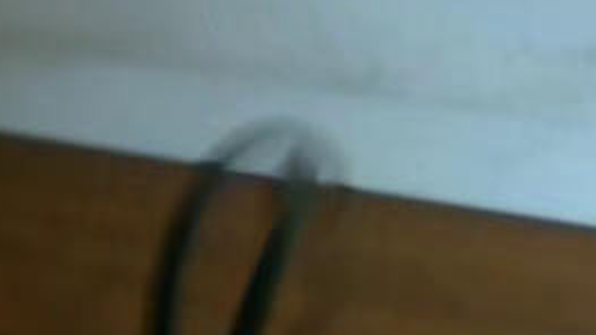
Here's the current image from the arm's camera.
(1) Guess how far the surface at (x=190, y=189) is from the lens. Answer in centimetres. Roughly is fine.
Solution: 53 centimetres, roughly.
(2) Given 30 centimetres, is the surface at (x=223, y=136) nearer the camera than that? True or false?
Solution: False
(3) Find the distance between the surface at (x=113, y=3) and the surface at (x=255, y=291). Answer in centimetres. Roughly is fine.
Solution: 21 centimetres
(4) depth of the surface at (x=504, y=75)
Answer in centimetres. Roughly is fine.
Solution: Roughly 37 centimetres.
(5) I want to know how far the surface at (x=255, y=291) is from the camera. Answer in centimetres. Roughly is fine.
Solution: About 49 centimetres.
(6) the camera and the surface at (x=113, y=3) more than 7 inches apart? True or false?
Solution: True
